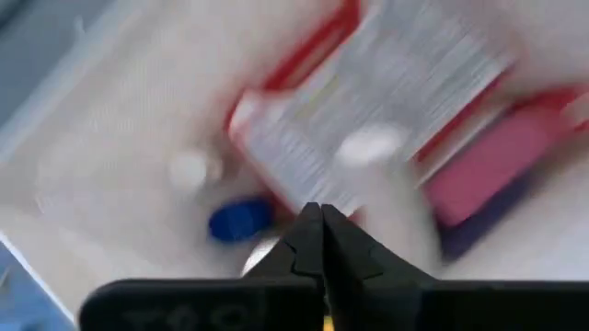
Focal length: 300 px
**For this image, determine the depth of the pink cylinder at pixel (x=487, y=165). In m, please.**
0.269 m.

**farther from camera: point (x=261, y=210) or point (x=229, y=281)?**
Point (x=261, y=210).

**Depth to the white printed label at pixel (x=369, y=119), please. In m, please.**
0.280 m.

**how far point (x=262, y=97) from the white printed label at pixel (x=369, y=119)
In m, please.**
0.106 m.

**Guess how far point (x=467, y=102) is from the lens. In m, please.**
0.274 m.

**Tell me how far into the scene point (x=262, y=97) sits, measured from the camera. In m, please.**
0.296 m.

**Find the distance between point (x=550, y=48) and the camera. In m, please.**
0.240 m.

